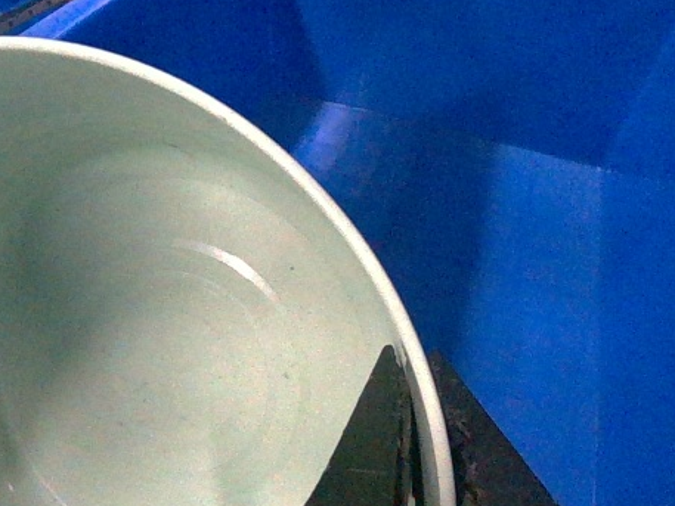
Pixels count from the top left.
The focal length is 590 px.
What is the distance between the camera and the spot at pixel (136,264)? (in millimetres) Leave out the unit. 121
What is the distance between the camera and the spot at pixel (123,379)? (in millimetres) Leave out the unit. 126
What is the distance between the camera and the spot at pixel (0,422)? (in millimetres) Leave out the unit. 126
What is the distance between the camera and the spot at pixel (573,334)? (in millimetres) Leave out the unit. 387
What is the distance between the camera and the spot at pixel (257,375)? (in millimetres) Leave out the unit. 118
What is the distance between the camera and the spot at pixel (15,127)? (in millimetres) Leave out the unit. 97
